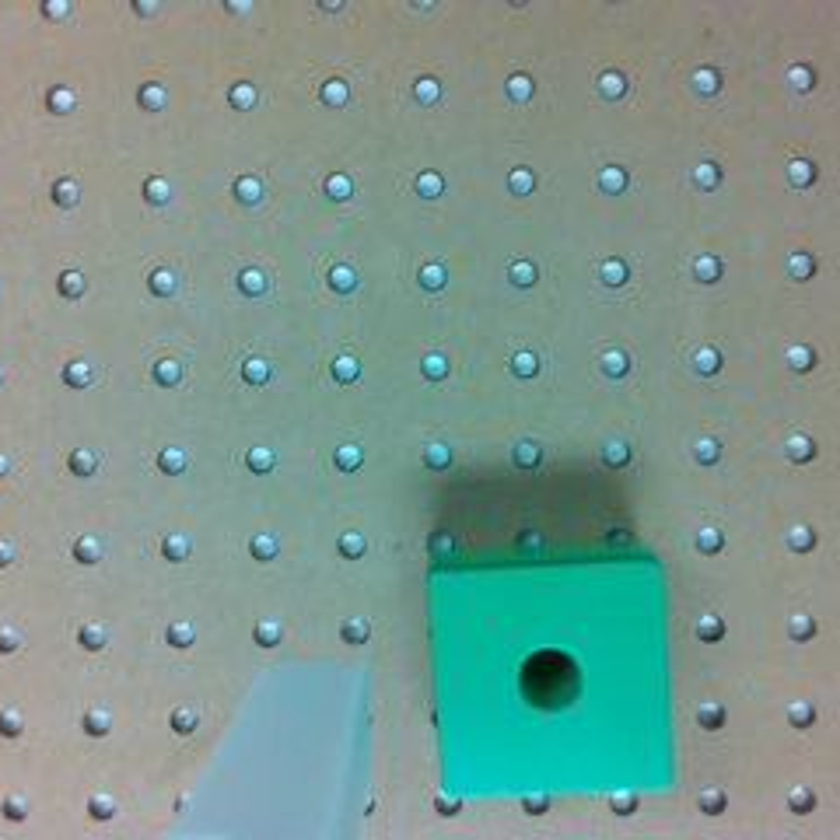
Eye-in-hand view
[request] Edge to edge, how wide is the green block? Use centimetres.
[reply] 5.9 centimeters wide.
[request] Let me know the depth of the green block. Use centimetres.
[reply] Around 29.3 centimeters.
